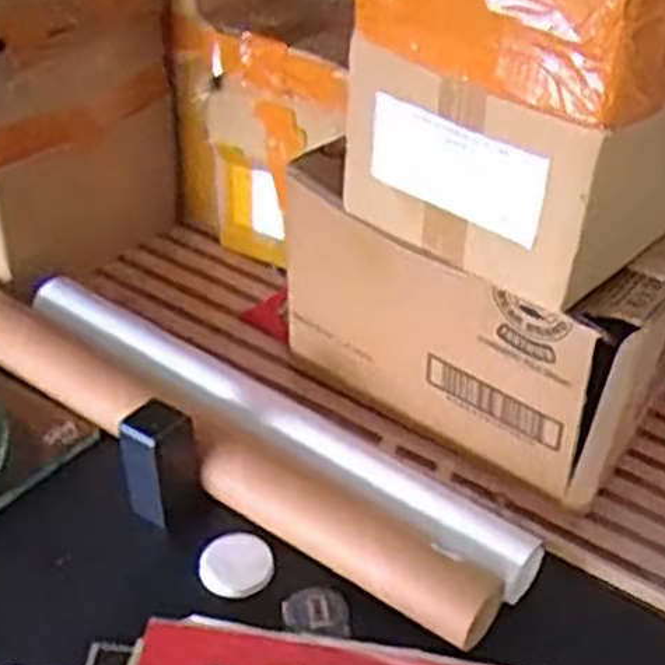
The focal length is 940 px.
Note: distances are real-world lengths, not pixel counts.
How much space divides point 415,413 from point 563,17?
0.468m

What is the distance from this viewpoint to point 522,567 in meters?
0.869

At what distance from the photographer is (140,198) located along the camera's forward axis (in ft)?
4.219

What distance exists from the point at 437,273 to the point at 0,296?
22.60 inches

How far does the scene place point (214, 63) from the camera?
1.213 meters

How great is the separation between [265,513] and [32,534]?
0.232m

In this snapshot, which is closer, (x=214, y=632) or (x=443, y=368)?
(x=214, y=632)

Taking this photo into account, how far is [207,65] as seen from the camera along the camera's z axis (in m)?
1.216

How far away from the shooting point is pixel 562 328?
32.36 inches

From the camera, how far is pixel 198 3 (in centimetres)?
127.4

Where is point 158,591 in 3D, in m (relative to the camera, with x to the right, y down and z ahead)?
(-0.168, 0.252, 0.907)

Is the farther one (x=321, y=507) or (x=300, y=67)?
(x=300, y=67)

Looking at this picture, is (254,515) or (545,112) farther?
(254,515)

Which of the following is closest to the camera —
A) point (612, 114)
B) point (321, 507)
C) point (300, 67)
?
point (612, 114)

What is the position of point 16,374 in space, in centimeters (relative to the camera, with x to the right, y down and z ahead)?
(-37.3, 5.4, 115.7)

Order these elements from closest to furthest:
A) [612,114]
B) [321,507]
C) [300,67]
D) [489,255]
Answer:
1. [612,114]
2. [489,255]
3. [321,507]
4. [300,67]

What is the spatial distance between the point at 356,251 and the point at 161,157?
42.8 centimetres

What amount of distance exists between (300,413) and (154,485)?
0.184 m

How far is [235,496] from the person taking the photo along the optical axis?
0.967 meters

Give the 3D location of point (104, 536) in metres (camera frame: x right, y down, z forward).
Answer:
(-0.228, 0.207, 0.951)

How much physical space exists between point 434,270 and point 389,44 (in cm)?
20.1

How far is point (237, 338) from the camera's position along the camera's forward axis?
1.203m

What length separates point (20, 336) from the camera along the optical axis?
1.175m
